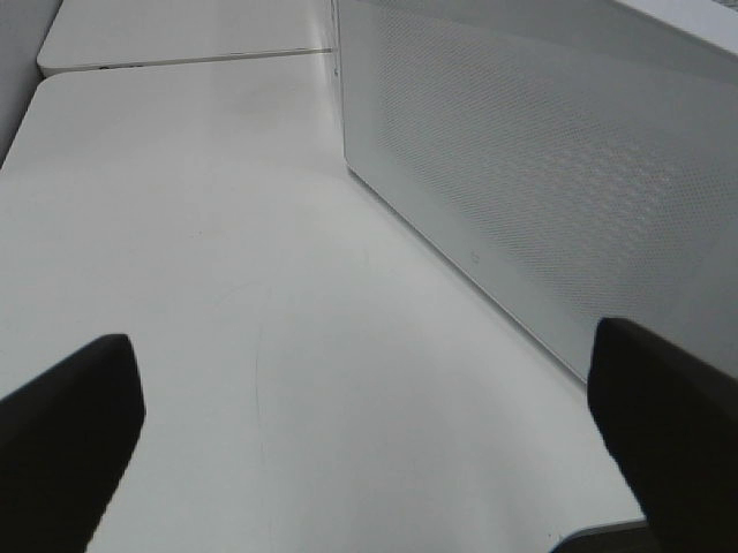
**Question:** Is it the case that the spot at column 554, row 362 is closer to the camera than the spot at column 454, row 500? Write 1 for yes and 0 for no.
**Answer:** 0

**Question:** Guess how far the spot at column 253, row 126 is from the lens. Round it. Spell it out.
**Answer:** sixty-one centimetres

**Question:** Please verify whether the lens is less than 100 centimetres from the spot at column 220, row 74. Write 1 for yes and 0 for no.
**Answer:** 1

